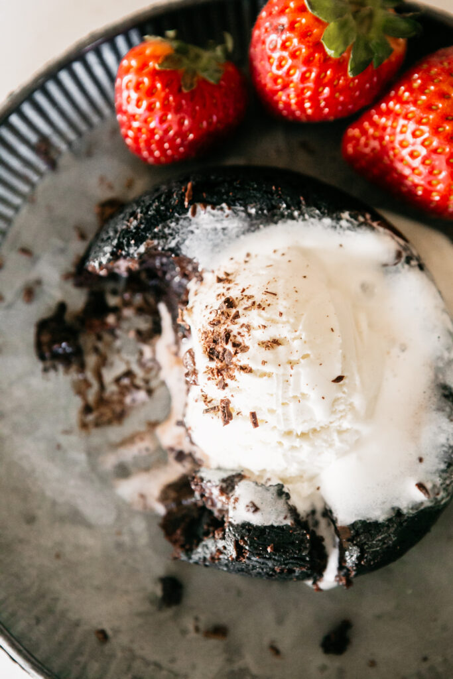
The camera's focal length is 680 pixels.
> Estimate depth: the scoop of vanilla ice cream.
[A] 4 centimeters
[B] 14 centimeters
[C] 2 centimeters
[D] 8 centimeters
B
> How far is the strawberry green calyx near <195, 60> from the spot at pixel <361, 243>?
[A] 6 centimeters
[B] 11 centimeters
A
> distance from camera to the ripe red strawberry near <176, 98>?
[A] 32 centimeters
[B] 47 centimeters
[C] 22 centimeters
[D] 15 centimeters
D
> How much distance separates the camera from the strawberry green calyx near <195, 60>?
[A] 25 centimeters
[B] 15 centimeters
B
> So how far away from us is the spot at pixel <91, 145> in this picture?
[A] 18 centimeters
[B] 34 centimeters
A
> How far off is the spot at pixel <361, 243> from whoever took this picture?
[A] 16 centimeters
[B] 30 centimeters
A
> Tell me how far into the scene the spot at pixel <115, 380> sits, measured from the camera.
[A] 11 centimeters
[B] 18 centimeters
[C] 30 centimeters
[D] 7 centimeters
B
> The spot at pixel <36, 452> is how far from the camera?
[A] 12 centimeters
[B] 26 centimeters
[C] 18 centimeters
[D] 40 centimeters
C
